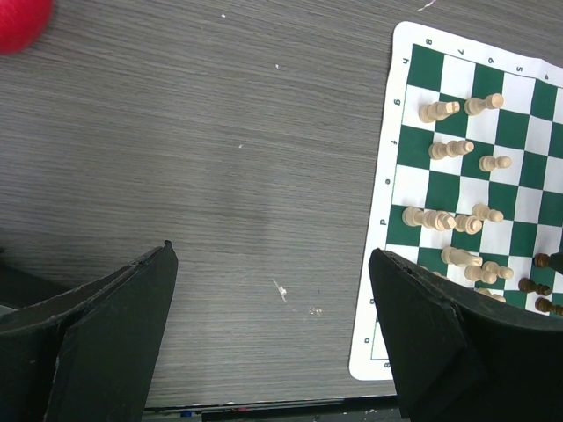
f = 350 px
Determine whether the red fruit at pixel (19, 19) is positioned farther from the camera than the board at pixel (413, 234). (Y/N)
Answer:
N
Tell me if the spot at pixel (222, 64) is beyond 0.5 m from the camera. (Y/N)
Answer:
N
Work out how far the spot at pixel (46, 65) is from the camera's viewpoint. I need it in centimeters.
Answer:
24 cm
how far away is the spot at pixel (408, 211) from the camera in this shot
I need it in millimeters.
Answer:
319 mm
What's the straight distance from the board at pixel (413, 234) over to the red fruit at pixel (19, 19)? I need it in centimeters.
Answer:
33 cm
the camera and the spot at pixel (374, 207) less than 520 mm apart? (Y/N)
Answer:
Y
